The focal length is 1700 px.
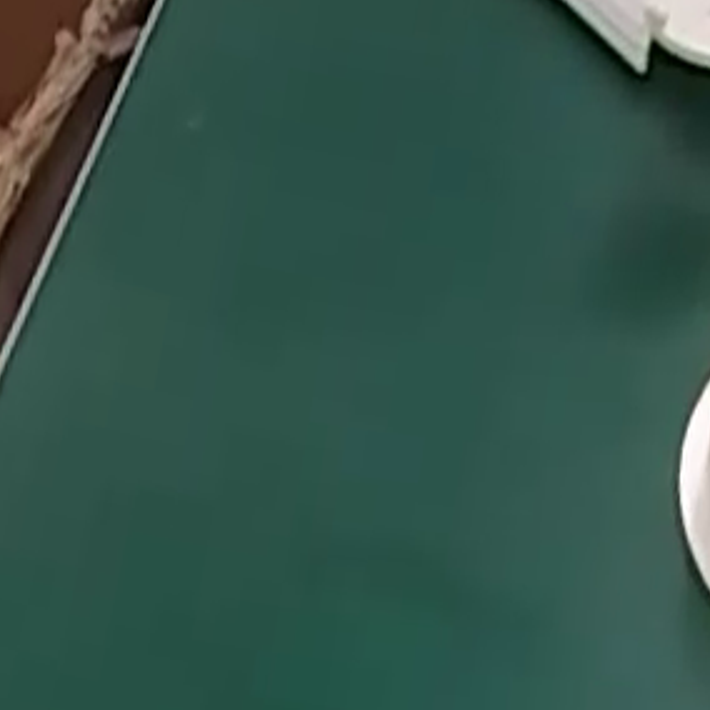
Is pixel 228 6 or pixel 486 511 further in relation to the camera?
pixel 228 6

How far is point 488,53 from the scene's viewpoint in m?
0.340

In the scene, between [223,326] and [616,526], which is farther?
[223,326]

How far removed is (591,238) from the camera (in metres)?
0.313

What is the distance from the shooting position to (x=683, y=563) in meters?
0.271

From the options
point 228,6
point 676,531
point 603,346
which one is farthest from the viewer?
point 228,6

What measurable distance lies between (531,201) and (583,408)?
46mm

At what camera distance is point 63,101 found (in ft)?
1.564

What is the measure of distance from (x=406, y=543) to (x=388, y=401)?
2.9cm

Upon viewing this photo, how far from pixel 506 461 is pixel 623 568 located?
0.031m

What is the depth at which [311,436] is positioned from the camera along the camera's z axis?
0.303 m

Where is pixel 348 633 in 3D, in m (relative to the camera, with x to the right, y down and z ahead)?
(-0.001, 0.046, 0.280)

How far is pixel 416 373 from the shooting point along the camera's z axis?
305 mm

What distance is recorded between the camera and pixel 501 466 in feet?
0.963

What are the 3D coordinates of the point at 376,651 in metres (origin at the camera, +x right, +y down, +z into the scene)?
(0.003, 0.049, 0.278)

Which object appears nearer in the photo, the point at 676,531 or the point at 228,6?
the point at 676,531

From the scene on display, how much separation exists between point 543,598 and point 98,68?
0.839 ft

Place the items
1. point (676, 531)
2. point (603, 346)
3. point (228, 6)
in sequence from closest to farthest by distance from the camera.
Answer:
1. point (676, 531)
2. point (603, 346)
3. point (228, 6)

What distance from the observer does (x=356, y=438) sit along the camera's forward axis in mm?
301

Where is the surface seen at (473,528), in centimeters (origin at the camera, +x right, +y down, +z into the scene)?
(2.0, 2.9, 28.5)

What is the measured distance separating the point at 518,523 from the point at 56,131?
9.22 inches

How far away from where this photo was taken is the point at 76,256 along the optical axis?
1.032 feet

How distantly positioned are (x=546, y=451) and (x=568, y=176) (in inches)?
2.31
